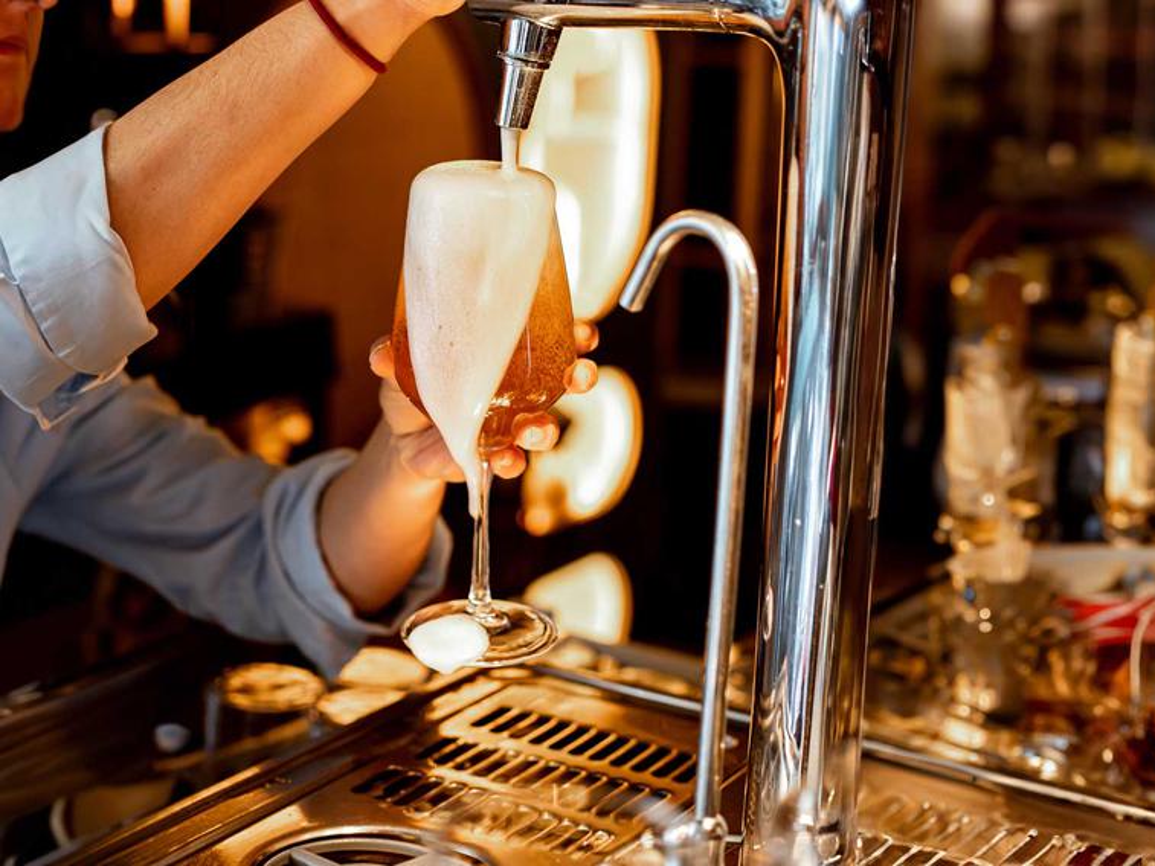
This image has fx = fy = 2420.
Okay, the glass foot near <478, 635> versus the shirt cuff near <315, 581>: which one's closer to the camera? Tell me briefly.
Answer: The glass foot is closer to the camera.
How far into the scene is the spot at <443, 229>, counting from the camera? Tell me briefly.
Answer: I'd estimate 0.954 metres.
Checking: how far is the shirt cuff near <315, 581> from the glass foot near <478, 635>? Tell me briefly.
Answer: 0.421 metres or so.
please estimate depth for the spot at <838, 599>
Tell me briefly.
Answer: 0.991 metres, roughly.
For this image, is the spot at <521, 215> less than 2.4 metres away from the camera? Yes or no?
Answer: Yes.
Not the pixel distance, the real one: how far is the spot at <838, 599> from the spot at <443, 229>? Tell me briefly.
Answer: Close to 0.220 metres.
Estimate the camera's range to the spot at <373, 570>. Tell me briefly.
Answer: About 1.373 metres.
